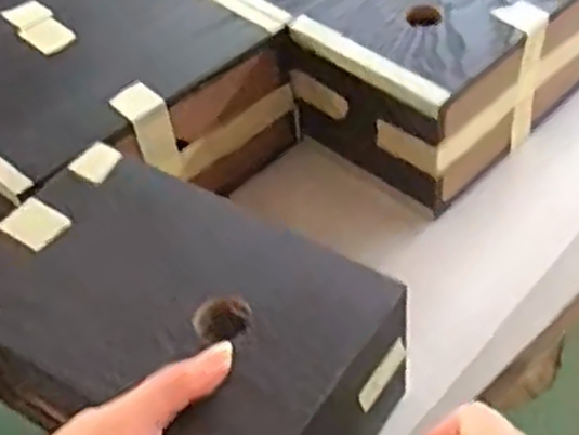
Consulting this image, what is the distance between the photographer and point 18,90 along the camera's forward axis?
1.854ft

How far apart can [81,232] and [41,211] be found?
24 mm

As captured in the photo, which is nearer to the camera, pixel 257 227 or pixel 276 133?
pixel 257 227

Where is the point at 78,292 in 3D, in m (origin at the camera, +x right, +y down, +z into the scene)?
(-0.109, 0.040, 0.447)

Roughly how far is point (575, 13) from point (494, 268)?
8.13 inches

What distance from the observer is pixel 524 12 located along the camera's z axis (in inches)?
22.29

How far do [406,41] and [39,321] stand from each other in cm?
29.6

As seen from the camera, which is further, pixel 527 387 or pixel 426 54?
pixel 527 387

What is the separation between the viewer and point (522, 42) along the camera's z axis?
0.557m

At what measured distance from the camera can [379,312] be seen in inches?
16.26

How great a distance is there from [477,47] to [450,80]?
45 mm

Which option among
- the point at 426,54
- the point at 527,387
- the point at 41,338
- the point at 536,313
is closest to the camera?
the point at 41,338

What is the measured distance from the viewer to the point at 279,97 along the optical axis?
0.615 meters

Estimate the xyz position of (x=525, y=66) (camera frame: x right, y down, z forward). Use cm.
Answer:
(17.0, -10.9, 58.3)

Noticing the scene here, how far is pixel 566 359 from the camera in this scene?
0.903m

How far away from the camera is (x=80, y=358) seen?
420 mm

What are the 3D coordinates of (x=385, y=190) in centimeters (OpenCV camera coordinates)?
(7.4, -2.0, 62.4)

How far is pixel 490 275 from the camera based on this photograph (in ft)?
1.803

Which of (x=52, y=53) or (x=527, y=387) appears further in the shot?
(x=527, y=387)

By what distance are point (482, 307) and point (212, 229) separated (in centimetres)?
19.0

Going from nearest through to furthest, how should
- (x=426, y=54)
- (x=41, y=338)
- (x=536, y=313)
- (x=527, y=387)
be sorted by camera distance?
(x=41, y=338) → (x=426, y=54) → (x=536, y=313) → (x=527, y=387)

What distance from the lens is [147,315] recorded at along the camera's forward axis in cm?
43.5

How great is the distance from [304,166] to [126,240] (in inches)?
7.98
